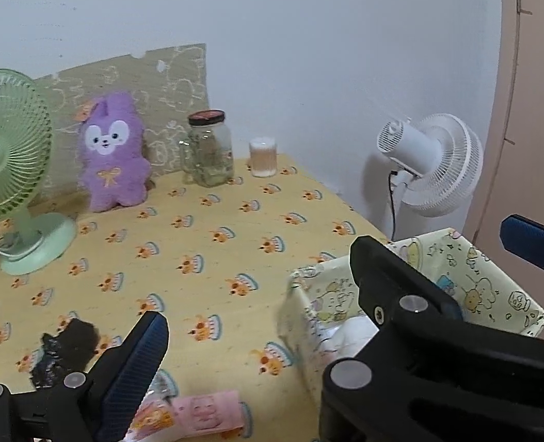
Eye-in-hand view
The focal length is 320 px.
Work out how much farther point x=452, y=76 lies from the camera than point x=259, y=270 does. Report lengths in inches. 17.5
How long would a straight line from point x=452, y=76 to point x=156, y=189 be in inches? 37.9
Measured from the camera, is point x=289, y=370 farther than point x=156, y=189? Reply YES or NO. NO
How far does the camera sit from point x=200, y=96 in inches? 24.8
What's the depth of point x=107, y=101 in this frame in inches? 21.0
Give me the range from the camera to point x=246, y=144. Report lengths in inches. 28.6
Roughly how far is point x=200, y=96 from point x=107, y=101 in the actual scene in inches? 7.8
